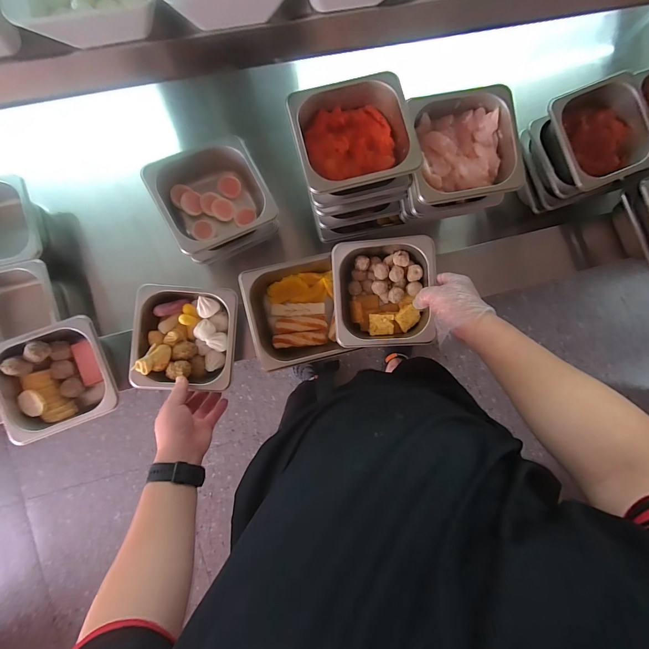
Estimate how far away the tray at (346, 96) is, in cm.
49.2
